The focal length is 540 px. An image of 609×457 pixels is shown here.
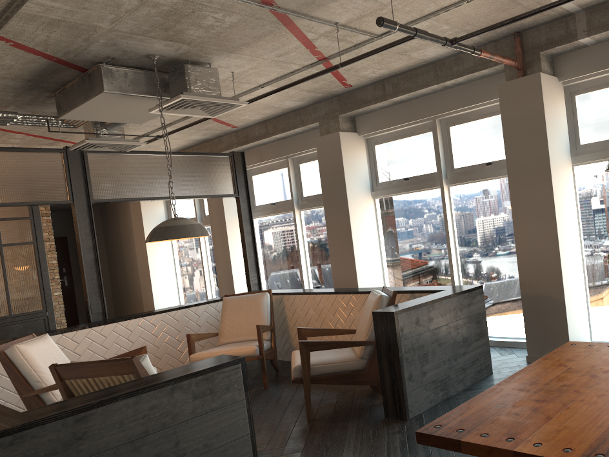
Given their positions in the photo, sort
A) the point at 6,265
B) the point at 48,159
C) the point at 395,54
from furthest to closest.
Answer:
1. the point at 6,265
2. the point at 48,159
3. the point at 395,54

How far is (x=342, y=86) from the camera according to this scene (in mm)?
6269

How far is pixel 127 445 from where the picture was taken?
2.85 m

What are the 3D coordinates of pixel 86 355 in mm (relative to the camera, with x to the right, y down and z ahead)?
(-2059, 1270, 6180)

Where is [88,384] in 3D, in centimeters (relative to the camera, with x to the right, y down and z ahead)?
(-118, 90, 358)

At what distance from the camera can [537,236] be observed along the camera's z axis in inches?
180

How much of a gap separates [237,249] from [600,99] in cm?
601

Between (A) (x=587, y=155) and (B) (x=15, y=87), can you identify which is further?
(B) (x=15, y=87)

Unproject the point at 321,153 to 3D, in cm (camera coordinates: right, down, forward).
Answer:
(22, -95, 699)

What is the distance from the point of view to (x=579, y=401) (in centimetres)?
163

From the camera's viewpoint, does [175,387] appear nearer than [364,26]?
Yes

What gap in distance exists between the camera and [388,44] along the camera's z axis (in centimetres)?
394

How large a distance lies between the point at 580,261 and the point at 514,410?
3.53m

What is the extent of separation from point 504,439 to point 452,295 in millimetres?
2958

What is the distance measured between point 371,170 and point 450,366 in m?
3.33

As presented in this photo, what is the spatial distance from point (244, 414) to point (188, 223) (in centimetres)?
214

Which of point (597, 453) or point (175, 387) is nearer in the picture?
point (597, 453)

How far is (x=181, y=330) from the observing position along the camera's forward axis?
22.1 feet

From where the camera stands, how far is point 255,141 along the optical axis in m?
8.19

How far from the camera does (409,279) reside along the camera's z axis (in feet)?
21.8

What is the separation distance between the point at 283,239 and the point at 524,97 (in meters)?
4.86

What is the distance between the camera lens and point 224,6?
4056 mm

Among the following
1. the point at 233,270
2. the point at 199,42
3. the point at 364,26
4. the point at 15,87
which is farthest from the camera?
the point at 233,270
